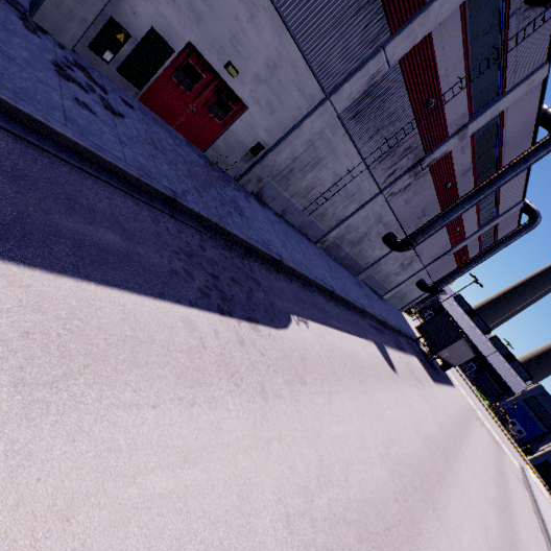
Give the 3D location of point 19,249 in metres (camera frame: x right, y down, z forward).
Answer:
(-3.06, -0.31, 3.98)

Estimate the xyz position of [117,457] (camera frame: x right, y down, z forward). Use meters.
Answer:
(-1.59, 1.83, 3.45)

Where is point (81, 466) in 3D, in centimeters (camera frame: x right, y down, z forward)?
(-178, 175, 314)

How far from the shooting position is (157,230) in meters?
6.84

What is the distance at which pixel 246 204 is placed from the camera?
43.0 ft

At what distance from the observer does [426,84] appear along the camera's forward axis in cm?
1443

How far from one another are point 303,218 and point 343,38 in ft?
28.9

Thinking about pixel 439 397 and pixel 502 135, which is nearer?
pixel 502 135

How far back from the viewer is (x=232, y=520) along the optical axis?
4087mm

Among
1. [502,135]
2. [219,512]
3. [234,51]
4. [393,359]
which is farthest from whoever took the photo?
[502,135]

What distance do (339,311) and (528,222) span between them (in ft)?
88.0

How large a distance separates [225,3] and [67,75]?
4.90m

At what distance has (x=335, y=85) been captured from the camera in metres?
12.6

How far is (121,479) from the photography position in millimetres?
3354

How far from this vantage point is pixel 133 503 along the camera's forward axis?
10.8ft

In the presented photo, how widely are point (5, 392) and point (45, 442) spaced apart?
57 cm

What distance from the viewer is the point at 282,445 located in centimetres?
578

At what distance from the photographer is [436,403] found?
2112cm

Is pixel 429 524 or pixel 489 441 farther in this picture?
pixel 489 441

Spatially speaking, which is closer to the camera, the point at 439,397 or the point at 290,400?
the point at 290,400

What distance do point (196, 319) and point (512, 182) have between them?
2937 centimetres

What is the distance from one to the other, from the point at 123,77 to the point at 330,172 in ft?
32.6

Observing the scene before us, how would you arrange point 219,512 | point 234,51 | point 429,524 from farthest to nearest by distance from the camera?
1. point 234,51
2. point 429,524
3. point 219,512
